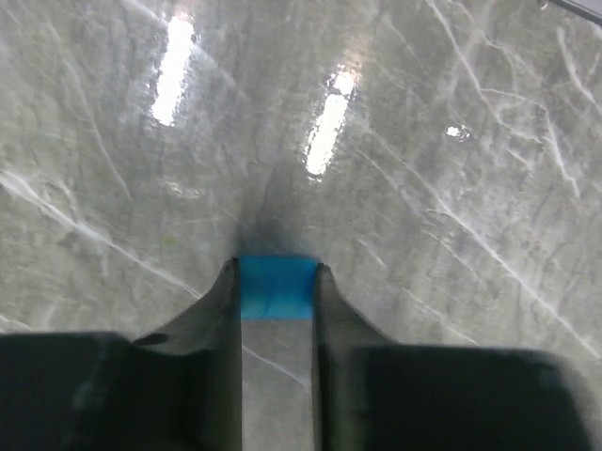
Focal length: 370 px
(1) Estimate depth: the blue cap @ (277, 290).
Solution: approximately 0.143 m
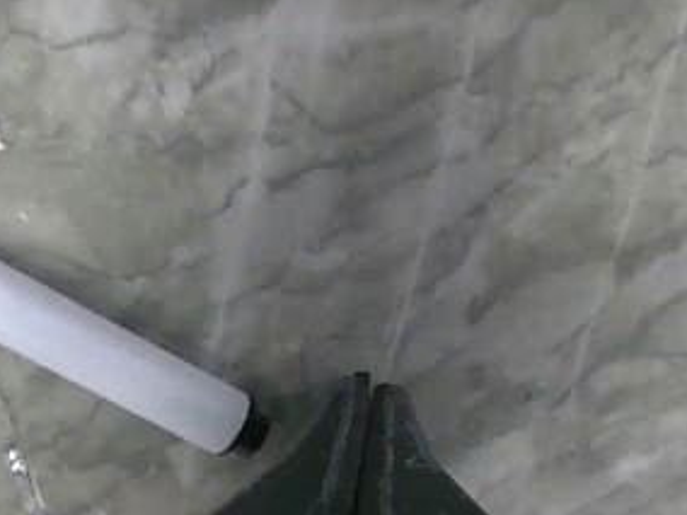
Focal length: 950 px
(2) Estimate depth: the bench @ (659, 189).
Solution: approximately 0.156 m
